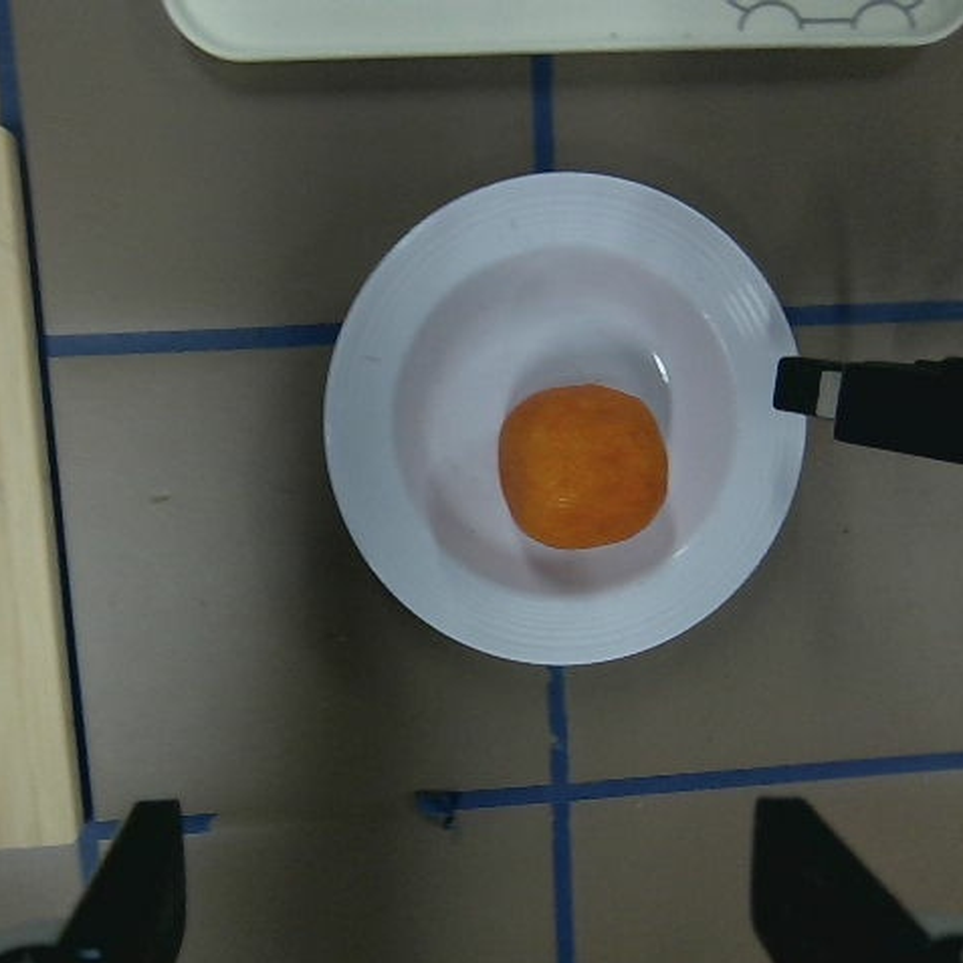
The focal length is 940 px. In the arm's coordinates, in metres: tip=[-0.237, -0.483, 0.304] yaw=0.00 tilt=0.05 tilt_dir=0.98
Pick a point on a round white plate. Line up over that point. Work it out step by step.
Round white plate: pixel (546, 281)
Where the gripper would land: (403, 568)
Error right in the picture ≈ 0.068 m
Error up in the picture ≈ 0.131 m
Picture right, in the arm's axes = (cos(yaw), sin(yaw)) = (cos(0.00), sin(0.00)) = (1.000, 0.000)
Picture up, in the arm's axes = (-sin(yaw), cos(yaw)) = (0.000, 1.000)
Move = error right × picture right + error up × picture up = 0.068 × (1.000, 0.000) + 0.131 × (0.000, 1.000) = (0.068, 0.131) m
Target = tip + move = (-0.237, -0.483) + (0.068, 0.131) = (-0.169, -0.352) m
Length of the move = √(0.068² + 0.131²) = 0.148 m
Lined up already (within 0.02 m)? 0.148 ≥ 0.02, so no
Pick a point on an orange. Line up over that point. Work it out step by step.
Orange: pixel (580, 449)
Where the gripper would land: (403, 568)
Error right in the picture ≈ 0.074 m
Error up in the picture ≈ 0.055 m
Picture right, in the arm's axes = (cos(yaw), sin(yaw)) = (cos(0.00), sin(0.00)) = (1.000, 0.000)
Picture up, in the arm's axes = (-sin(yaw), cos(yaw)) = (0.000, 1.000)
Move = error right × picture right + error up × picture up = 0.074 × (1.000, 0.000) + 0.055 × (0.000, 1.000) = (0.074, 0.055) m
Target = tip + move = (-0.237, -0.483) + (0.074, 0.055) = (-0.163, -0.428) m
Length of the move = √(0.074² + 0.055²) = 0.092 m
Lined up already (within 0.02 m)? 0.092 ≥ 0.02, so no
